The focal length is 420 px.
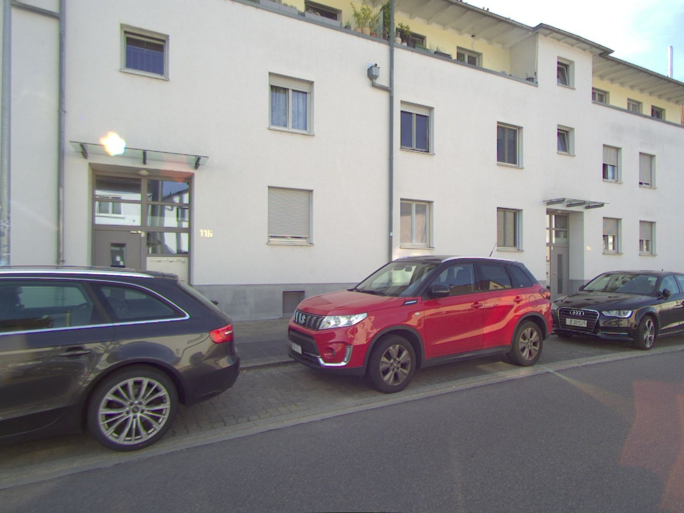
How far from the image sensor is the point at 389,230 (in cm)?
1189

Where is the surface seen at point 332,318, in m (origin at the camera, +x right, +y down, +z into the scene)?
(-0.10, 0.70, 4.94)

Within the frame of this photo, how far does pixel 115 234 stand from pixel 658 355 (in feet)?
35.6

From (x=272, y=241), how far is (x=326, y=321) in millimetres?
5788

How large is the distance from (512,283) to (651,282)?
4020 mm

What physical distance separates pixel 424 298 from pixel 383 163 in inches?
285

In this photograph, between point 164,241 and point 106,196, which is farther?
point 164,241

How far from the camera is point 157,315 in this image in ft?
12.2

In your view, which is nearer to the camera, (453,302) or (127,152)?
(453,302)

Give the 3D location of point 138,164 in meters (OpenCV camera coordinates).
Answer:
(-4.45, -1.94, 9.45)

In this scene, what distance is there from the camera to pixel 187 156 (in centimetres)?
972

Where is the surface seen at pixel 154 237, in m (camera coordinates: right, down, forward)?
(-4.91, -0.47, 11.27)

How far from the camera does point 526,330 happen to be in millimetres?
6272

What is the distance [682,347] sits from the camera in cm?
742

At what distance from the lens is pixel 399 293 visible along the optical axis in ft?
16.8

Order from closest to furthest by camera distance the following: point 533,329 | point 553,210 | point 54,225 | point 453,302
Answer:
point 453,302 < point 533,329 < point 54,225 < point 553,210

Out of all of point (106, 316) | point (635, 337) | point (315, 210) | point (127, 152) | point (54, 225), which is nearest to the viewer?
point (106, 316)

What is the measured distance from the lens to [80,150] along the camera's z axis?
8.63 m

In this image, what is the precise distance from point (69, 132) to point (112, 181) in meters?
3.29

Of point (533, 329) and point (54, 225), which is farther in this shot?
point (54, 225)

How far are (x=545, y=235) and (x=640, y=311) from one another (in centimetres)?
858

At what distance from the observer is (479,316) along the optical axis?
5664mm

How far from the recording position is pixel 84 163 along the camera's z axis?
29.8ft
